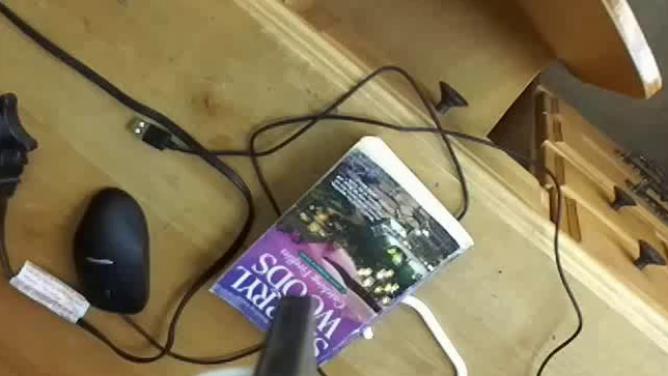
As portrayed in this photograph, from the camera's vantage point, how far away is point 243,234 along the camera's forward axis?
0.550 m

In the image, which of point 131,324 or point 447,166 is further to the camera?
point 131,324

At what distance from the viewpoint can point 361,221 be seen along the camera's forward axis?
1.638 feet

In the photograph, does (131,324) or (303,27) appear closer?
(303,27)

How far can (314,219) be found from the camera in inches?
19.88

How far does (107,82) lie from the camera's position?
53.3 cm

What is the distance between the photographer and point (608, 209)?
0.697 metres

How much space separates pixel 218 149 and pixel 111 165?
0.083m

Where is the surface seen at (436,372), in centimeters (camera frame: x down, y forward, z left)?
(13.9, 56.1, -7.7)

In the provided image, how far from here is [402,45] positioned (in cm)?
78.9

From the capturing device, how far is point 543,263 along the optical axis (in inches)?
20.29

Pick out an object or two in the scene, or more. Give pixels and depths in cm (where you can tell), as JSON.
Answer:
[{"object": "black mouse", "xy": [112, 252], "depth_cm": 55.2}, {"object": "thin black cable", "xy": [558, 261]}, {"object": "purple paperback book", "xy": [351, 252], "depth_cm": 50.9}]

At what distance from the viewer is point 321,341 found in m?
0.540

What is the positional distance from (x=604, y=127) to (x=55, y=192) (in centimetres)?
85.9

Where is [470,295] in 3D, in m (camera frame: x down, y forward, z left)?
(0.077, 0.534, -0.097)

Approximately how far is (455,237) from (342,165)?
3.45 inches

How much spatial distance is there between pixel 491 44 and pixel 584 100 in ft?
1.482
